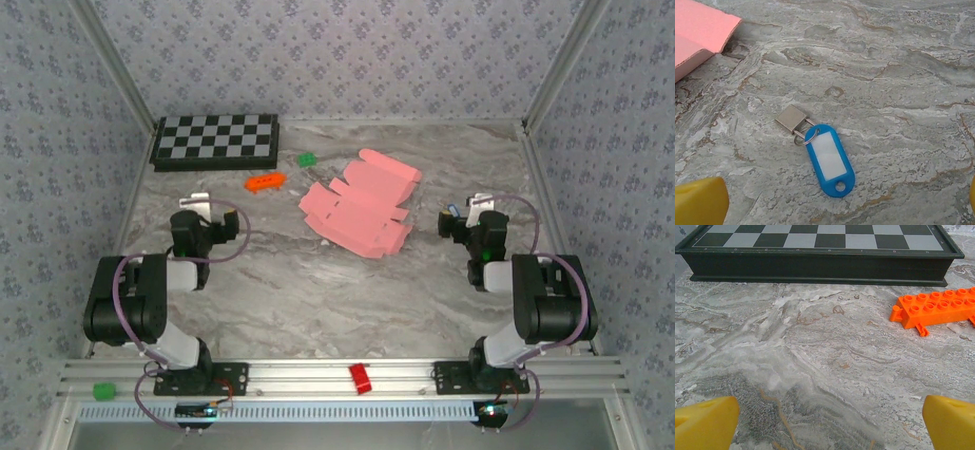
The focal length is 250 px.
jaw tips to the box at (677, 43) forward along the approach axis = 0.16 meters
shift to point the jaws at the box at (677, 43) = 0.16 meters to the left, 0.02 meters up
the blue key tag at (827, 160) ahead of fingertips along the tool axis = 0.05 meters
